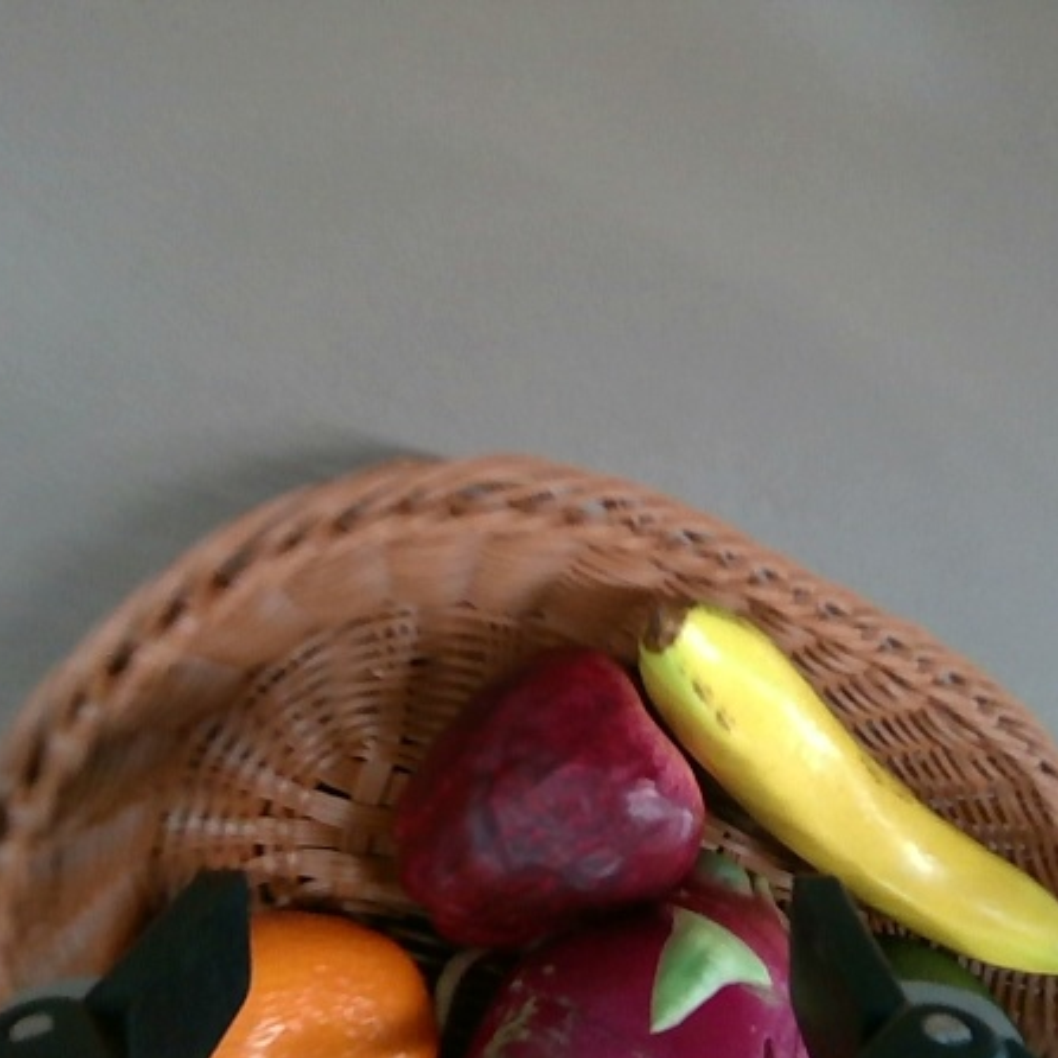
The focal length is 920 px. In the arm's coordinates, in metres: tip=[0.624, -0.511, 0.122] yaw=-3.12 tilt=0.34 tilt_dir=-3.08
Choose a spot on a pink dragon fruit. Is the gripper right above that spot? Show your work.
Pink dragon fruit: at (641, 1021)
Where the gripper would land: (448, 820)
Error right in the image: about 0.036 m
Error up in the image: about -0.041 m
Image right, in the arm's axes = (cos(yaw), sin(yaw)) = (cos(-3.12), sin(-3.12)) = (-1.000, -0.022)
Image up, in the arm's axes = (-sin(yaw), cos(yaw)) = (0.022, -1.000)
Move = error right * image right + error up * image up = 0.036 * (-1.000, -0.022) + (-0.041) * (0.022, -1.000) = (-0.037, 0.040) m
New position = tip + move = (0.624, -0.511) + (-0.037, 0.040) = (0.587, -0.471) m
Distance to move = sqrt((-0.037)^2 + 0.040^2) = 0.054 m
Lined up (within 0.02 m)? 0.054 >= 0.02, so no
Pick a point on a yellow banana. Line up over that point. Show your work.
Yellow banana: at (855, 807)
Where the gripper would land: (448, 820)
Error right in the image: about 0.114 m
Error up in the image: about -0.010 m
Image right, in the arm's axes = (cos(yaw), sin(yaw)) = (cos(-3.12), sin(-3.12)) = (-1.000, -0.022)
Image up, in the arm's axes = (-sin(yaw), cos(yaw)) = (0.022, -1.000)
Move = error right * image right + error up * image up = 0.114 * (-1.000, -0.022) + (-0.010) * (0.022, -1.000) = (-0.114, 0.007) m
New position = tip + move = (0.624, -0.511) + (-0.114, 0.007) = (0.510, -0.504) m
Distance to move = sqrt((-0.114)^2 + 0.007^2) = 0.114 m
Lined up to begin with (within 0.02 m)? 0.114 >= 0.02, so no
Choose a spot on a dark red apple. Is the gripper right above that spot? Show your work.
Dark red apple: at (546, 795)
Where the gripper would land: (448, 820)
Error right in the image: about 0.021 m
Error up in the image: about 0.007 m
Image right, in the arm's axes = (cos(yaw), sin(yaw)) = (cos(-3.12), sin(-3.12)) = (-1.000, -0.022)
Image up, in the arm's axes = (-sin(yaw), cos(yaw)) = (0.022, -1.000)
Move = error right * image right + error up * image up = 0.021 * (-1.000, -0.022) + 0.007 * (0.022, -1.000) = (-0.021, -0.007) m
New position = tip + move = (0.624, -0.511) + (-0.021, -0.007) = (0.603, -0.518) m
Distance to move = sqrt((-0.021)^2 + (-0.007)^2) = 0.022 m
Lined up (within 0.02 m)? 0.022 >= 0.02, so no
